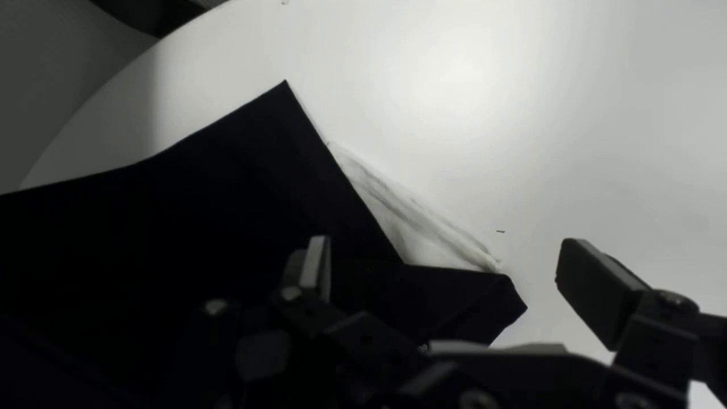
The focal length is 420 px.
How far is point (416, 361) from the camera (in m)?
0.08
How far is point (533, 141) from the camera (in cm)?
26.3
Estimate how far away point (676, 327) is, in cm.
10.1
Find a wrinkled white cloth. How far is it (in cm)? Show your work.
Position in the image: (430, 242)
Edges: (389, 239), (418, 199)
Span in the image = √((418 - 389)² + (239 - 199)²) = 49 px
Real span ≈ 3.4 cm
Distance from the camera = focal length · real span / span in the image = 420 · 3.4 / 49 = 29.1 cm
